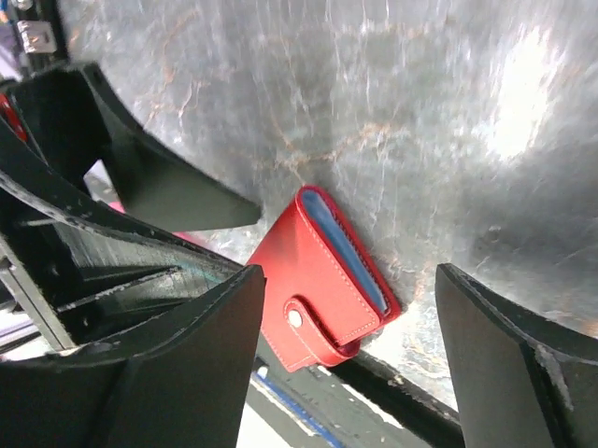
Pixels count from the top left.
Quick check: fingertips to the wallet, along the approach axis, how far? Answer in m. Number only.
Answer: 0.015
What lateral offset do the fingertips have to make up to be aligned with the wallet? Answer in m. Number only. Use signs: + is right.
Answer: -0.010
